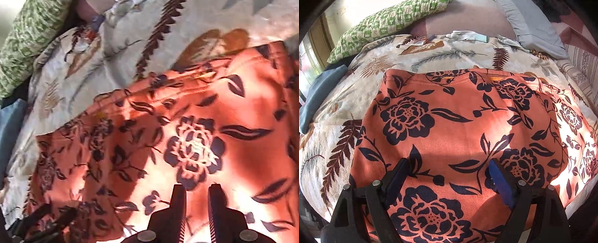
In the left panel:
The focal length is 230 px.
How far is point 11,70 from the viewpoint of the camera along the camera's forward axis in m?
0.765

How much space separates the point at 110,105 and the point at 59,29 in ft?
1.727

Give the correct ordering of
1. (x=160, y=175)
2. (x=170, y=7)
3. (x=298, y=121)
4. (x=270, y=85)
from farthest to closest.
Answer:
(x=170, y=7)
(x=160, y=175)
(x=270, y=85)
(x=298, y=121)

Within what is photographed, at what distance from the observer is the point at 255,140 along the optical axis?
0.173 m

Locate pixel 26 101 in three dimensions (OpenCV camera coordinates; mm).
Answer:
(-470, -78, 796)

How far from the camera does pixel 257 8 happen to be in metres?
0.272

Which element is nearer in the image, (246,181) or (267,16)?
(246,181)

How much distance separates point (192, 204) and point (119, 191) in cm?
9.8

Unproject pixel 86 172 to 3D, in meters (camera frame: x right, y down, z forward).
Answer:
(-0.089, 0.069, 0.308)

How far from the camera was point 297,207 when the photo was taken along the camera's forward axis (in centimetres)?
12.7

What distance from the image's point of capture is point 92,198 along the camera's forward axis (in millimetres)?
277

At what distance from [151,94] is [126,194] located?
0.120 metres

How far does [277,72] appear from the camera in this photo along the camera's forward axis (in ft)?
0.585

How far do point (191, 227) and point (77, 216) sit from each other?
0.600ft

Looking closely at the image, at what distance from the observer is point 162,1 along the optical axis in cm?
44.5

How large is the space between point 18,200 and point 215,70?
578mm

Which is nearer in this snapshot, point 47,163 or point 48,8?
point 47,163

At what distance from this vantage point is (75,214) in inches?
12.03

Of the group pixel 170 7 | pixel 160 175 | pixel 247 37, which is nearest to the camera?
pixel 160 175

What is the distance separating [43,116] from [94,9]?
1.139 ft

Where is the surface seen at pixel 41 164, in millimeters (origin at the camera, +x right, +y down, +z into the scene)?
(-228, 85, 443)

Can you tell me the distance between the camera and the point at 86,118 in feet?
1.219

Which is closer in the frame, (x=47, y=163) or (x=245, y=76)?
(x=245, y=76)
